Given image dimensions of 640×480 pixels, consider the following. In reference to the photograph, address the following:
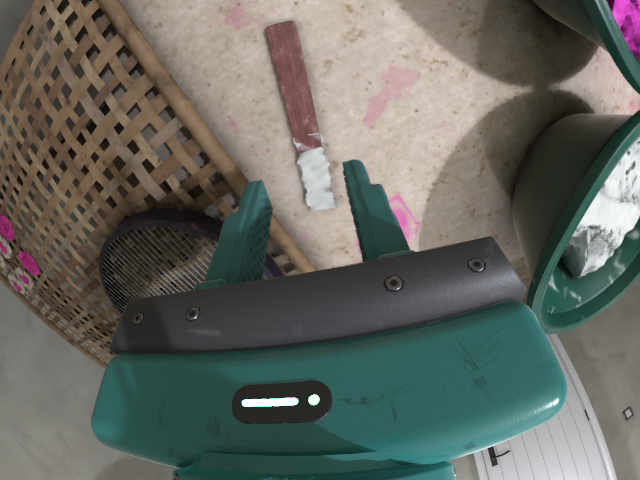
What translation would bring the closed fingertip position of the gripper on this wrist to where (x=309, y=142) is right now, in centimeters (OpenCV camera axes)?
(-0.3, -7.2, 12.8)

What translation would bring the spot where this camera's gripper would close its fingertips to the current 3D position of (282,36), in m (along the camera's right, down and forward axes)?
(-0.027, -0.159, 0.060)

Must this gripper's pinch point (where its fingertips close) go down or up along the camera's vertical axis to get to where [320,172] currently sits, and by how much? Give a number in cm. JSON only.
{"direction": "up", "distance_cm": 4.4}

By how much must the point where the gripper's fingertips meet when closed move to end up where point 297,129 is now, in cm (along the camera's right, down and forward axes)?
(-1.5, -8.3, 11.9)

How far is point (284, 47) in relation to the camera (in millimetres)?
217

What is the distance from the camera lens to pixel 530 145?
0.921 feet

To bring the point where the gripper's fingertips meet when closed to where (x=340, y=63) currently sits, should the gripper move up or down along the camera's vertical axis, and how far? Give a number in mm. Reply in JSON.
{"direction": "up", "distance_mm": 142}

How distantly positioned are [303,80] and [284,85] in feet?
0.062

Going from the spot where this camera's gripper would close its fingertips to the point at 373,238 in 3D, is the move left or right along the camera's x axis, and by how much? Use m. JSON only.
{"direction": "right", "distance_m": 0.025}

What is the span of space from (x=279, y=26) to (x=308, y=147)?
12.9 centimetres

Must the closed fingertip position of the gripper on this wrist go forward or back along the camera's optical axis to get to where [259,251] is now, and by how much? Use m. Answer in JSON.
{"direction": "back", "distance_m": 0.032}

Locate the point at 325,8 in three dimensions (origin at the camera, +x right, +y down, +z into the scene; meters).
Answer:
(0.005, -0.216, 0.198)

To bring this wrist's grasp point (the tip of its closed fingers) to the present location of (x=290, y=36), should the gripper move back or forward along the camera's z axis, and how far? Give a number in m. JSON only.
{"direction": "forward", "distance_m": 0.061}

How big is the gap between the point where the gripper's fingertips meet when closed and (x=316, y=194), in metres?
0.166

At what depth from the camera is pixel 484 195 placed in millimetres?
328

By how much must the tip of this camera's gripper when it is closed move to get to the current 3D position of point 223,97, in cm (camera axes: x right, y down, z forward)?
(-9.1, -11.6, 9.8)

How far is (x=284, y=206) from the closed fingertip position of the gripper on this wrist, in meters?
0.185

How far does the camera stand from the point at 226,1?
0.186 m

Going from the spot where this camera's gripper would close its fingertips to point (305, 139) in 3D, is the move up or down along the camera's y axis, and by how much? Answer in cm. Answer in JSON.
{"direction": "up", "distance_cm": 7.4}

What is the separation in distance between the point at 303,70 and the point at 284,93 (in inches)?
1.16
